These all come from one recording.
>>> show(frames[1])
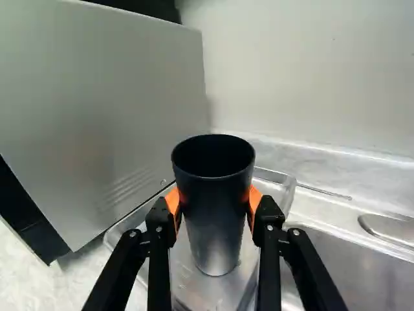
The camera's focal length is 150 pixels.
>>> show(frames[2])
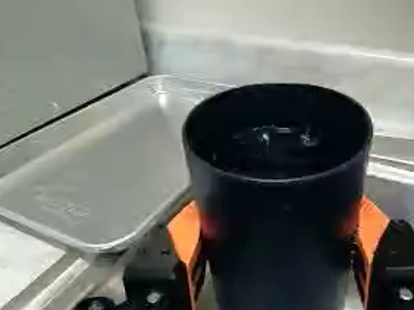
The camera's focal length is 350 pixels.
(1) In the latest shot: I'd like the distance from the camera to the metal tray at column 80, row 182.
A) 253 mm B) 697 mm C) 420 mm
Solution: C
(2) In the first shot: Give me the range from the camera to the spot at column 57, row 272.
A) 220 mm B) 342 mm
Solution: A
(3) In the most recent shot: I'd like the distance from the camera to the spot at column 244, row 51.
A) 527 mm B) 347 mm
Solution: A
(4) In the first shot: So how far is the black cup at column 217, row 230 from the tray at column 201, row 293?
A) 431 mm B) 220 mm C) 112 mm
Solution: C
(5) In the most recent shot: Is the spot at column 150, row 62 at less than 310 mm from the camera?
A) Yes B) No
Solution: B
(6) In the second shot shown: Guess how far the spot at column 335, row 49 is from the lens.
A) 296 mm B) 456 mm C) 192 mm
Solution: B
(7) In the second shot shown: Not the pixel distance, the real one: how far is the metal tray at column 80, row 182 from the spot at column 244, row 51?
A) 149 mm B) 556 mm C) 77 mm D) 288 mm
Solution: D
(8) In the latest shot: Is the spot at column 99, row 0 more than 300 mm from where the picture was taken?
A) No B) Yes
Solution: B
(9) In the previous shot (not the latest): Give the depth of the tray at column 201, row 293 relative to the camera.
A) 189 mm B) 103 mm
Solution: A
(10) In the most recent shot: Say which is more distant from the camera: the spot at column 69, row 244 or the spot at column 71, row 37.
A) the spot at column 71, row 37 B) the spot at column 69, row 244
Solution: A
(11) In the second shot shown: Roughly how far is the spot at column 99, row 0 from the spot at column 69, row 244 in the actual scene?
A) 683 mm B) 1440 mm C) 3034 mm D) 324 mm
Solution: D
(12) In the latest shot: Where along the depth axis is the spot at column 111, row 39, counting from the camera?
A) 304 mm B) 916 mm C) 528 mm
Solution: C
